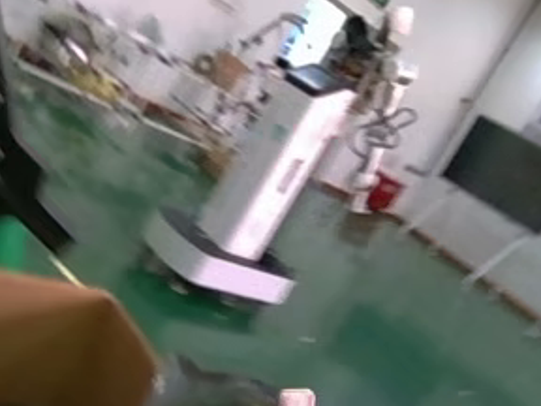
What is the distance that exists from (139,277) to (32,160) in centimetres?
311.2

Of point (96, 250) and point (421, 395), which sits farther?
point (421, 395)

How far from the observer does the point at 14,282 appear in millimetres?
621

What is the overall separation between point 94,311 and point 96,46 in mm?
6260

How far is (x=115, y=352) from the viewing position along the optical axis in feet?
2.159

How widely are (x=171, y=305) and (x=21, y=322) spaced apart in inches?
103.81

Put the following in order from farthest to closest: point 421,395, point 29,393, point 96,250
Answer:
point 421,395 > point 96,250 > point 29,393

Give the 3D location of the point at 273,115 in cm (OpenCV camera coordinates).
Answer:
(1.1, -39.3, 341.0)

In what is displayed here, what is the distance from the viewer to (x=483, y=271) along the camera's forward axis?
294.57 inches

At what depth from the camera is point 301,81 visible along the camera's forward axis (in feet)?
11.030

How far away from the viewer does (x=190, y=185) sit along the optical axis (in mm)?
5595

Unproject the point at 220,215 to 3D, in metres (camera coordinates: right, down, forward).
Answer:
(-0.233, 0.061, 3.443)

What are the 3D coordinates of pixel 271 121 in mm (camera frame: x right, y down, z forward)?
(2, -368, 3411)

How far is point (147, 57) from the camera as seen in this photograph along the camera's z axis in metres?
6.822

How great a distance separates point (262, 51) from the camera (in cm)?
757.5

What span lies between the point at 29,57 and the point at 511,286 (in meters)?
5.022

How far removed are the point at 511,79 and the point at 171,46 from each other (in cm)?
370.4

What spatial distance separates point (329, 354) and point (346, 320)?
0.751 meters

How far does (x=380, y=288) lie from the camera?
5610mm

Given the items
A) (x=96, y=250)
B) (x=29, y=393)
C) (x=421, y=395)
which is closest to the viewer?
(x=29, y=393)

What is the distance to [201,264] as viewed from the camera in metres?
3.225

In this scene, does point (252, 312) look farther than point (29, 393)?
Yes
